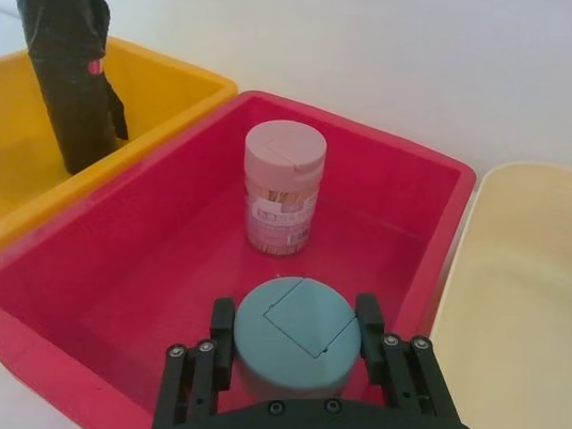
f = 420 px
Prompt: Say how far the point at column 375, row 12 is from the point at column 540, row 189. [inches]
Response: Approximately 7 in.

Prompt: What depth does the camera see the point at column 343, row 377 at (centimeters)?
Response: Approximately 15 cm.

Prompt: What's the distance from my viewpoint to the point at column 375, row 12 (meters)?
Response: Approximately 0.34 m.

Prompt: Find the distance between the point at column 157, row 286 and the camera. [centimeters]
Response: Approximately 26 cm.

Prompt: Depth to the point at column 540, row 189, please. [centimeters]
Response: Approximately 28 cm.

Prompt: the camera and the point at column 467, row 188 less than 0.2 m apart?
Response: No.

